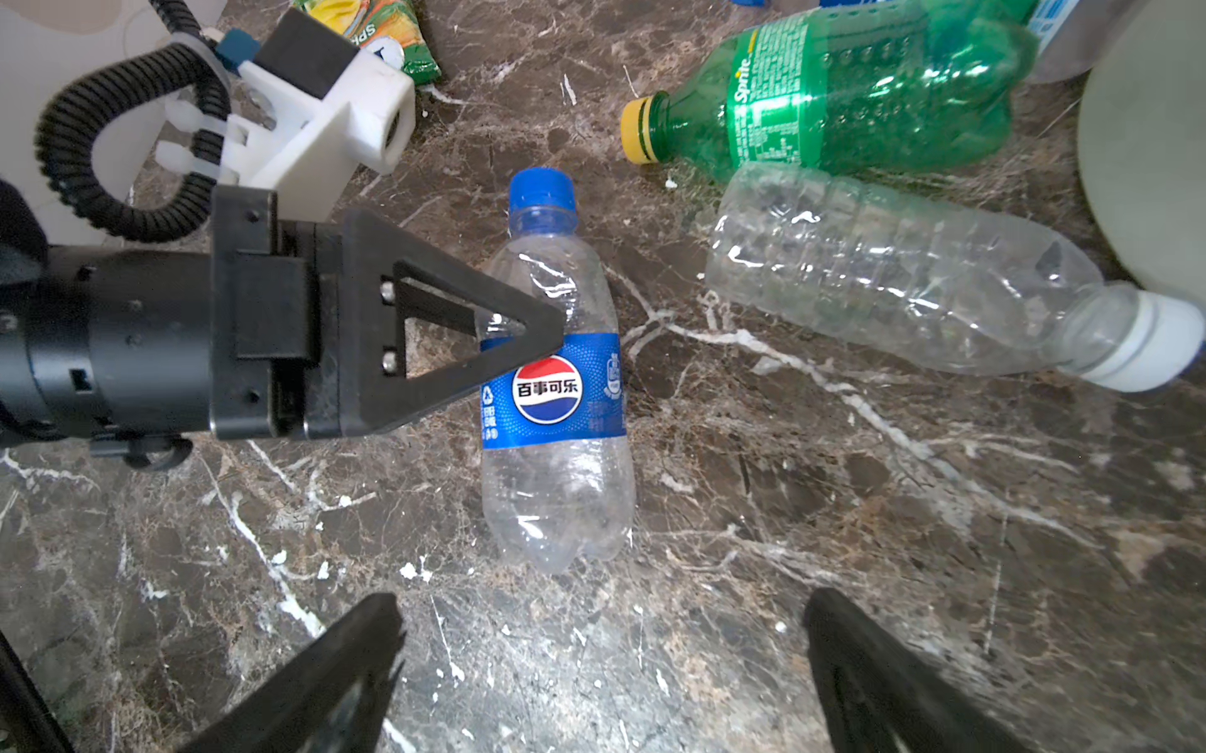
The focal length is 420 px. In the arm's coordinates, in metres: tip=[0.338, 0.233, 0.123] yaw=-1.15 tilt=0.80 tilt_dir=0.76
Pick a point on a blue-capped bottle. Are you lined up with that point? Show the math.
Blue-capped bottle: pixel (559, 482)
Going straight down, the gripper lands at: (676, 555)
Error right in the picture: about -0.036 m
Error up in the picture: about 0.029 m
Picture right, in the arm's axes = (cos(yaw), sin(yaw)) = (cos(-1.15), sin(-1.15)) = (0.408, -0.913)
Picture up, in the arm's axes = (-sin(yaw), cos(yaw)) = (0.913, 0.408)
Move = error right * picture right + error up * picture up = -0.036 * (0.408, -0.913) + 0.029 * (0.913, 0.408) = (0.012, 0.045) m
Goal = tip + move = (0.338, 0.233) + (0.012, 0.045) = (0.350, 0.278) m
Distance to move = sqrt(0.012^2 + 0.045^2) = 0.047 m
Lined up (within 0.02 m)? 0.047 >= 0.02, so no
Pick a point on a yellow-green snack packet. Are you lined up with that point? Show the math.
Yellow-green snack packet: pixel (379, 24)
Going straight down, the gripper lands at: (676, 555)
Error right in the picture: about -0.197 m
Error up in the picture: about 0.345 m
Picture right, in the arm's axes = (cos(yaw), sin(yaw)) = (cos(-1.15), sin(-1.15)) = (0.408, -0.913)
Picture up, in the arm's axes = (-sin(yaw), cos(yaw)) = (0.913, 0.408)
Move = error right * picture right + error up * picture up = -0.197 * (0.408, -0.913) + 0.345 * (0.913, 0.408) = (0.235, 0.321) m
Goal = tip + move = (0.338, 0.233) + (0.235, 0.321) = (0.573, 0.554) m
Distance to move = sqrt(0.235^2 + 0.321^2) = 0.398 m
Lined up (within 0.02 m)? 0.398 >= 0.02, so no
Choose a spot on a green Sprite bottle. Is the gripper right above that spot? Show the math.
Green Sprite bottle: pixel (839, 90)
Going straight down, the gripper lands at: (676, 555)
Error right in the picture: about 0.080 m
Error up in the picture: about 0.162 m
Picture right, in the arm's axes = (cos(yaw), sin(yaw)) = (cos(-1.15), sin(-1.15)) = (0.408, -0.913)
Picture up, in the arm's axes = (-sin(yaw), cos(yaw)) = (0.913, 0.408)
Move = error right * picture right + error up * picture up = 0.080 * (0.408, -0.913) + 0.162 * (0.913, 0.408) = (0.181, -0.007) m
Goal = tip + move = (0.338, 0.233) + (0.181, -0.007) = (0.519, 0.226) m
Distance to move = sqrt(0.181^2 + (-0.007)^2) = 0.181 m
Lined up (within 0.02 m)? 0.181 >= 0.02, so no
